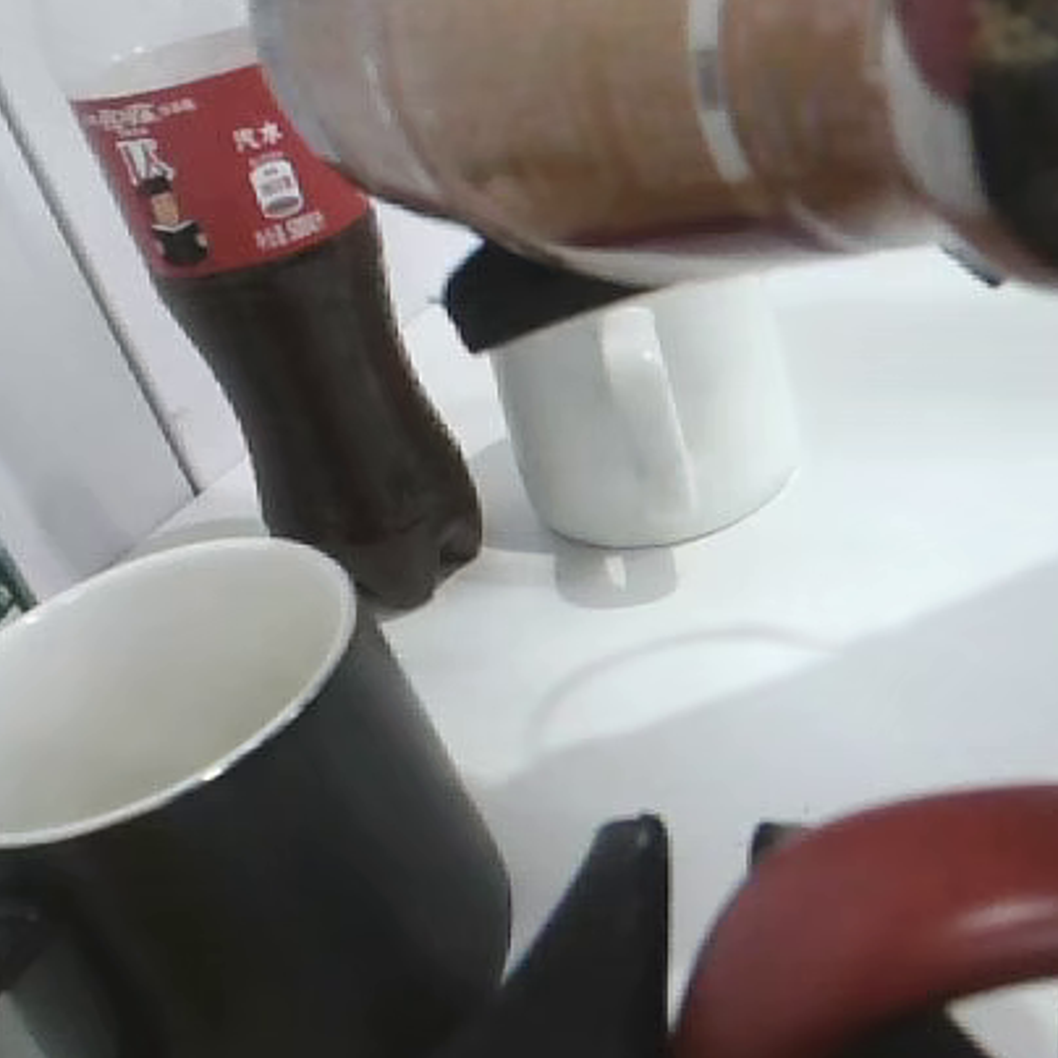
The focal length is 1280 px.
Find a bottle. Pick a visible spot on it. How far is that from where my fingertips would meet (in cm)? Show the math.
Where the fingertips would meet: at (705, 950), depth: about 12.0 cm
Bottle: at (252, 234), depth: about 31.2 cm
Ahead = object depth - fingertip depth = 31.2 - 12.0 = 19.2 cm
Right of the fingertips: about -10.5 cm
Down from the fingertips: about -11.6 cm
Distance = sqrt(ahead^2 + right^2 + down^2) = sqrt(19.2^2 + (-10.5)^2 + (-11.6)^2) = 24.8 cm
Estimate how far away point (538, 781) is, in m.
0.307
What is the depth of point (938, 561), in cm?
34.2
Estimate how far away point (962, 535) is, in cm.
35.0
